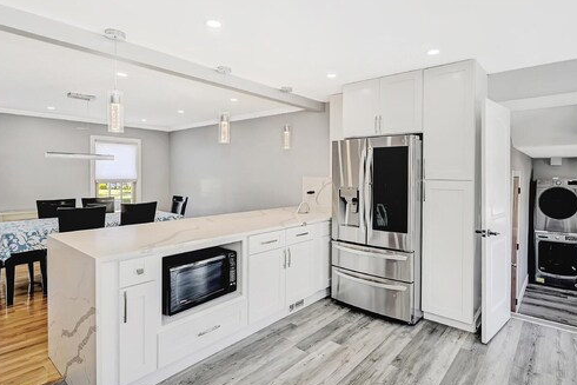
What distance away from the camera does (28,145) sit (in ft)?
19.3

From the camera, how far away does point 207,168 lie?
22.3 ft

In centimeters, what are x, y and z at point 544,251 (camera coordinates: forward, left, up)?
(537, -431, -98)

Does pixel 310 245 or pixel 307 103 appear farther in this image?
pixel 307 103

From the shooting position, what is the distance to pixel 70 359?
7.62ft

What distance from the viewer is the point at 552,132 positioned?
3860 millimetres

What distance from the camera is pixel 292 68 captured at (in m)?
3.16

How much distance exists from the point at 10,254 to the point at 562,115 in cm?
633

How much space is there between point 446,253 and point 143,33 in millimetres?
3144

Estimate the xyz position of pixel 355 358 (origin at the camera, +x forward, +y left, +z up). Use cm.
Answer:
(262, -52, -128)

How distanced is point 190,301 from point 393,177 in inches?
81.4

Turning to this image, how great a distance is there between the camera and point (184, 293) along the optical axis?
8.09 ft

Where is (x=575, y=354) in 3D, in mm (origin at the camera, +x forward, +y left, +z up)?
(2568, -2276, -1282)

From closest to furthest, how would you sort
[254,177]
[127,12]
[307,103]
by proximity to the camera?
1. [127,12]
2. [307,103]
3. [254,177]

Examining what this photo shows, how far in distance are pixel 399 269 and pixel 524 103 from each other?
6.51ft

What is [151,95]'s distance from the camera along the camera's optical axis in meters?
4.58

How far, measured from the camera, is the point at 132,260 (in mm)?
2120

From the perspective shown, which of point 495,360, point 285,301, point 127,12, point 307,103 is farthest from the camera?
point 307,103

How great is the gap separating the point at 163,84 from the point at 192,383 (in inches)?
125

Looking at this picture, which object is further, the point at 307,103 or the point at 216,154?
the point at 216,154

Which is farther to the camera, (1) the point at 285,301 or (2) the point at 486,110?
(1) the point at 285,301

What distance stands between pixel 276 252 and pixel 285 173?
7.34ft

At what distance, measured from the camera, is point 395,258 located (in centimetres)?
315
